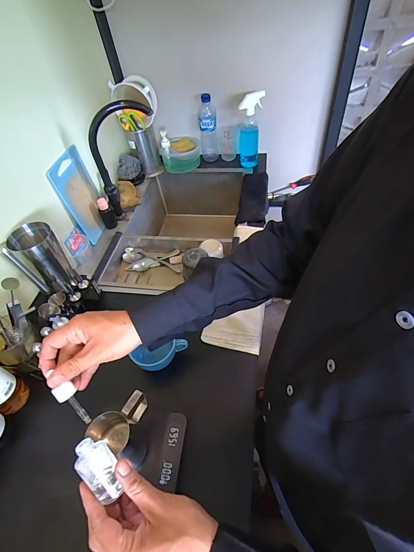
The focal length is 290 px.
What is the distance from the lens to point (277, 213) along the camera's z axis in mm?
1302

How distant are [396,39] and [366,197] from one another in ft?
6.37

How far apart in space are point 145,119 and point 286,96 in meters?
0.52

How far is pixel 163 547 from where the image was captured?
279 millimetres

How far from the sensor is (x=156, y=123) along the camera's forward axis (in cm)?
105.2

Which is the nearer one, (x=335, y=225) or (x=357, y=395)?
(x=357, y=395)

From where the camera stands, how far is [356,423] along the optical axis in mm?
238

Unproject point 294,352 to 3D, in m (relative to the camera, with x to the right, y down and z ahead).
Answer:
(0.104, 0.090, 0.342)

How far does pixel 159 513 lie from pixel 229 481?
0.20m

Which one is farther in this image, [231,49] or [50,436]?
[231,49]

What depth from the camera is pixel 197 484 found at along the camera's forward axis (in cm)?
45.4

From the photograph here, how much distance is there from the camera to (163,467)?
46.9cm

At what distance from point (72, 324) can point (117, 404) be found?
250 millimetres

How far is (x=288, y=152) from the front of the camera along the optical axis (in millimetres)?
1217

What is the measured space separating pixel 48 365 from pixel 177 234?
3.398 feet

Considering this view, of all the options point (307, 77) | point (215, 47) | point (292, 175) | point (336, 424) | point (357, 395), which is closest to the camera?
point (357, 395)

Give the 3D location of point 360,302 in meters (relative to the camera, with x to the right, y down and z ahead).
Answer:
(0.120, 0.021, 0.227)

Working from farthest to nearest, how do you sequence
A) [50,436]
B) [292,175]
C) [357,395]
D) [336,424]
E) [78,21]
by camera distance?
[292,175] → [78,21] → [50,436] → [336,424] → [357,395]

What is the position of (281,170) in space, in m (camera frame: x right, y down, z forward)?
(0.320, -0.455, 1.245)

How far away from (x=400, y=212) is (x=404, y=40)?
2.00 metres

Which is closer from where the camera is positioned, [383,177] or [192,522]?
[383,177]

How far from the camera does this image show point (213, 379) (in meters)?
0.58

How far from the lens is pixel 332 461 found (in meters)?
0.29
